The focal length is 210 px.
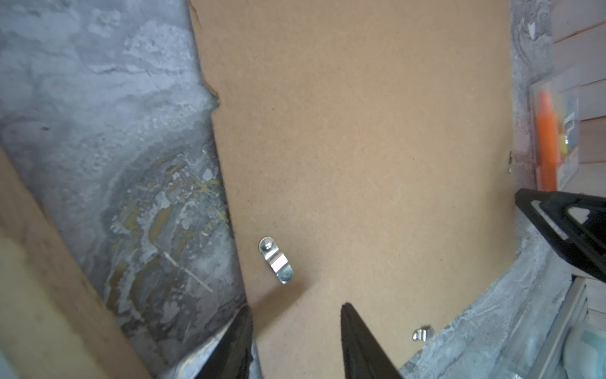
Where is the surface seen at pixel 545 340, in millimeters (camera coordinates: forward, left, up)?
(310, -366, -197)

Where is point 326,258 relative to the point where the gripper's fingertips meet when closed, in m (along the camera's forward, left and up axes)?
(0.027, -0.018, 0.017)

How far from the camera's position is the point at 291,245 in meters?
0.111

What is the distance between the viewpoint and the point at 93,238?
0.256 feet

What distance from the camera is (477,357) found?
21.7cm

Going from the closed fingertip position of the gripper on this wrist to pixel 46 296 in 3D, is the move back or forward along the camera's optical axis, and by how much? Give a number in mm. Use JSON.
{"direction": "back", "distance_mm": 35}

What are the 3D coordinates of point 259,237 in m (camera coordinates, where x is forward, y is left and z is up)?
(0.104, 0.018, -0.019)

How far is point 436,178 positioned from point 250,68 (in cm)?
15.0

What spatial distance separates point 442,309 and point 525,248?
18.0 cm

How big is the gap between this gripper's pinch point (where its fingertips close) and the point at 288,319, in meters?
0.021

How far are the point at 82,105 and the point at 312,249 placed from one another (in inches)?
4.35

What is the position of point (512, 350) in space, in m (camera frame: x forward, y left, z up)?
(0.257, -0.263, -0.175)

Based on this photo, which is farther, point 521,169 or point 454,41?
point 521,169

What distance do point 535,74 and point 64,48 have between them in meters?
0.418

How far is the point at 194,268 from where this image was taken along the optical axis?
3.68 inches

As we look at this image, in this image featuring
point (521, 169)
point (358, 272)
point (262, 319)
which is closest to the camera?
point (262, 319)

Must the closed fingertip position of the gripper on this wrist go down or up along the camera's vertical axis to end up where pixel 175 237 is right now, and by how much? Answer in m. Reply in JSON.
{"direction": "up", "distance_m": 0.034}

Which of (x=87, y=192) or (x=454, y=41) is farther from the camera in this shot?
(x=454, y=41)

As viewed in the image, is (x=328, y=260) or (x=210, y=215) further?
(x=328, y=260)

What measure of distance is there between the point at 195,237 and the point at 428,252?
0.164m

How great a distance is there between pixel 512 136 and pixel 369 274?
0.235 m

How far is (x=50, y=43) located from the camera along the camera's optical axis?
0.071 m

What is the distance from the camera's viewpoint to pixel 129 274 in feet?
0.273

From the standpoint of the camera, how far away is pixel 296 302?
0.114 metres

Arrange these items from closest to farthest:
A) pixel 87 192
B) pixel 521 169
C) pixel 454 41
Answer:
1. pixel 87 192
2. pixel 454 41
3. pixel 521 169

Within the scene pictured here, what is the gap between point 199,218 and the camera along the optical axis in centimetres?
9.4

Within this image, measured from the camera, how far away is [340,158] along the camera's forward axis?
0.396 ft
